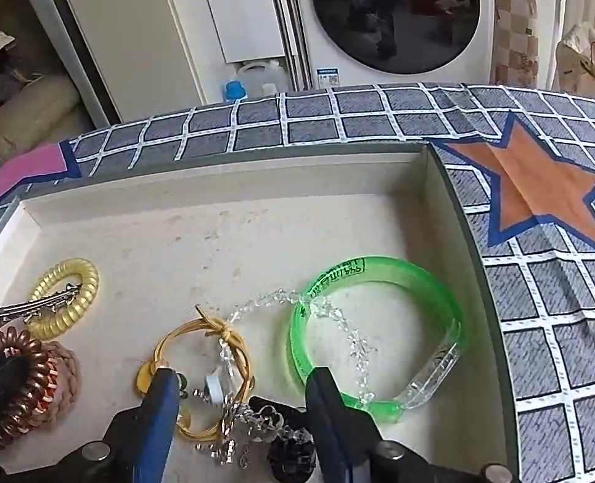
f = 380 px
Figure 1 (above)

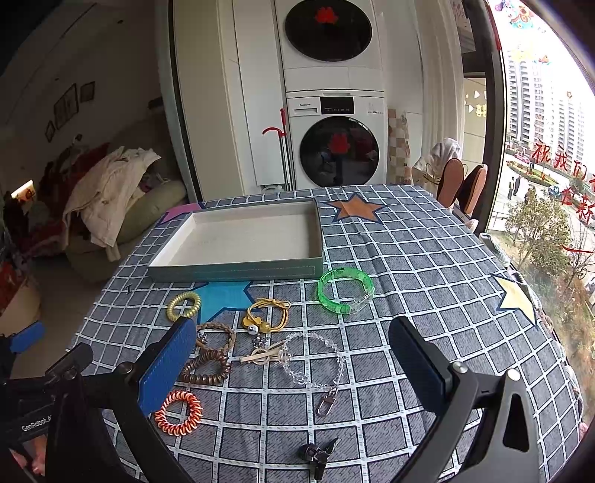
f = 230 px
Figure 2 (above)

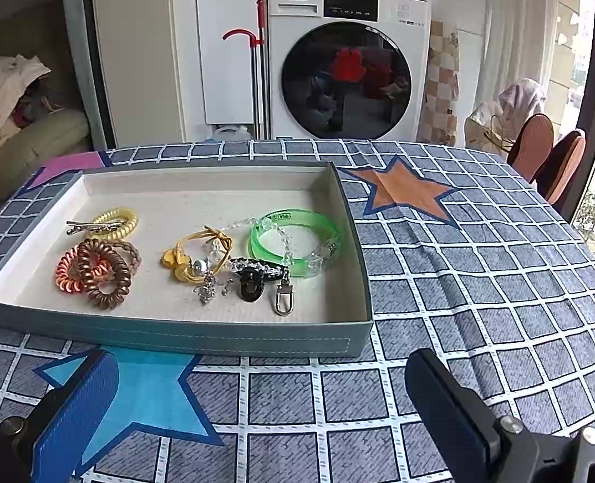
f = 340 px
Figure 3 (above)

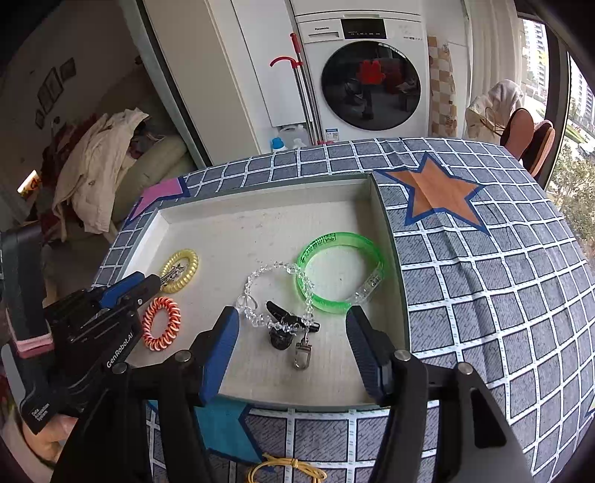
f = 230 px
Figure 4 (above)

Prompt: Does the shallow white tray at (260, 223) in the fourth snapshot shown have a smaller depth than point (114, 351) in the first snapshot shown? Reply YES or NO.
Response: NO

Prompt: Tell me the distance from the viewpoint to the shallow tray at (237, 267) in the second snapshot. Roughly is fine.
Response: about 32 cm

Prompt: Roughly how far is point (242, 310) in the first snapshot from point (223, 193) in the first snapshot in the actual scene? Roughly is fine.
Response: about 8 cm

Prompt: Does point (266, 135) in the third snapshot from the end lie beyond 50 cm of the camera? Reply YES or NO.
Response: YES

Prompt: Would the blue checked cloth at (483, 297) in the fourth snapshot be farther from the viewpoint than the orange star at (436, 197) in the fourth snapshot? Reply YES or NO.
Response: NO

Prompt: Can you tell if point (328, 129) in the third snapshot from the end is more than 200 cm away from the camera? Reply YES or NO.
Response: NO

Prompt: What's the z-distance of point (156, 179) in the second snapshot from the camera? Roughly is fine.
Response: about 111 cm

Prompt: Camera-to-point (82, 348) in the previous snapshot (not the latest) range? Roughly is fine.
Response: about 19 cm

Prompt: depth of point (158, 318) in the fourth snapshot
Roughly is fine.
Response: about 20 cm

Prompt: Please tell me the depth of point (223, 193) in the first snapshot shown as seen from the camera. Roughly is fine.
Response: about 23 cm

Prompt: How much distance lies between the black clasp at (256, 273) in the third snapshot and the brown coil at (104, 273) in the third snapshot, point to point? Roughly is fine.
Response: about 12 cm

